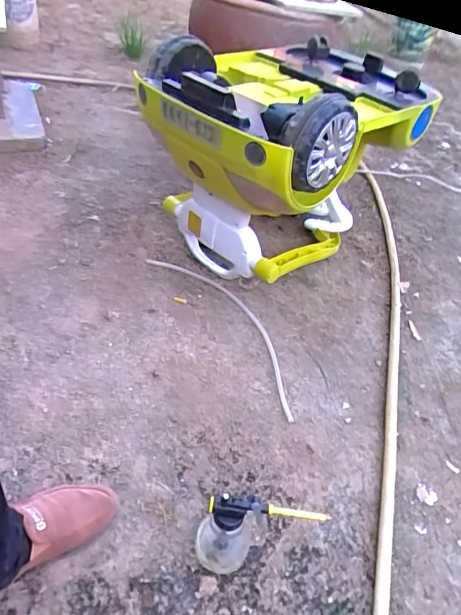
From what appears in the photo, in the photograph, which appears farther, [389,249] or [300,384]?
[389,249]

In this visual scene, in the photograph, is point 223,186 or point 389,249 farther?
point 389,249

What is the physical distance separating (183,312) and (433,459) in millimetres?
582

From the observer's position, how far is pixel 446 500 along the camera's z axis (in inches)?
30.56

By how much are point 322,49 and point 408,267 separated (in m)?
0.55

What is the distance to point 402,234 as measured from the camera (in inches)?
49.42

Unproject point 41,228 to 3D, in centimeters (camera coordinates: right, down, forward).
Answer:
(-53.5, -22.4, 131.9)

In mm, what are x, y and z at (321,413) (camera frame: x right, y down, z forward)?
(171, 199, 882)

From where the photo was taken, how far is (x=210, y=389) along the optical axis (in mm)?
912

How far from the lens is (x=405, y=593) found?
0.67 meters

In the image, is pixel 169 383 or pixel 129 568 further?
pixel 169 383

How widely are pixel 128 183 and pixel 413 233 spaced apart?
0.86 m

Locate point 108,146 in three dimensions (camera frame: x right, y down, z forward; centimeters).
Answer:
(-42.6, -56.4, 163.4)

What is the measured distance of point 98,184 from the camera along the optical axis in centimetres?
148.9

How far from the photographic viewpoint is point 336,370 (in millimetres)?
956

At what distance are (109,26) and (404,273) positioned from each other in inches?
83.13

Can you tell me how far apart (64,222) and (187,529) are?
931 millimetres

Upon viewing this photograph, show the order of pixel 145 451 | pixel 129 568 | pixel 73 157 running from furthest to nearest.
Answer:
1. pixel 73 157
2. pixel 145 451
3. pixel 129 568

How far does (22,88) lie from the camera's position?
85.63 inches

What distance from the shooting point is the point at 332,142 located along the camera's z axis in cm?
77.0

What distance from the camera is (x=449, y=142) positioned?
1.55 m

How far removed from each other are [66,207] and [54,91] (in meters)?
1.10

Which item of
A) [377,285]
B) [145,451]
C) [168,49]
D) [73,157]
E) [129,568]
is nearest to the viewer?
[129,568]
